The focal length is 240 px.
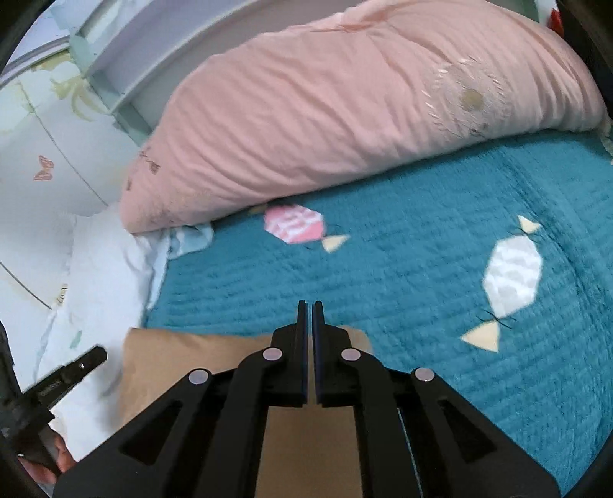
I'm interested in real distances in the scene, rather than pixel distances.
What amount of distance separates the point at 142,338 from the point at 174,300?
175mm

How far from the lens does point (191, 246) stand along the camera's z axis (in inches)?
15.40

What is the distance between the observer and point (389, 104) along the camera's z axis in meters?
0.217

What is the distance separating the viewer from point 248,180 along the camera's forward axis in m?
0.289

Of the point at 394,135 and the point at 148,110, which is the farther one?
the point at 148,110

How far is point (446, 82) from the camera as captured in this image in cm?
18.4

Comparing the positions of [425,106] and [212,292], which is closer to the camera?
[425,106]

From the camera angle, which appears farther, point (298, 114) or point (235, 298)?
point (235, 298)

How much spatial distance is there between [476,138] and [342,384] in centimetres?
33.0

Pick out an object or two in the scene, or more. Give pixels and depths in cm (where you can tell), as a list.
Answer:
- tan garment (214, 356)
- pink duvet (325, 114): 23.4 cm
- teal quilt (402, 275): 22.6 cm

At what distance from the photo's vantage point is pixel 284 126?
24.6cm

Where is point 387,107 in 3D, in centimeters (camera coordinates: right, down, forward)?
(9.1, -16.0, 21.9)

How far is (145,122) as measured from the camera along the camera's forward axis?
2.415 ft

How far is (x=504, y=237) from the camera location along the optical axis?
19.3cm

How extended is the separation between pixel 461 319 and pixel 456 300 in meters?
0.020

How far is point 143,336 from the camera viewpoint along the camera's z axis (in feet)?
0.568

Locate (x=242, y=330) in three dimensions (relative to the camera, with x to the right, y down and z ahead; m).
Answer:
(-0.076, 0.095, 0.261)

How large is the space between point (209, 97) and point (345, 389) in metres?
0.354
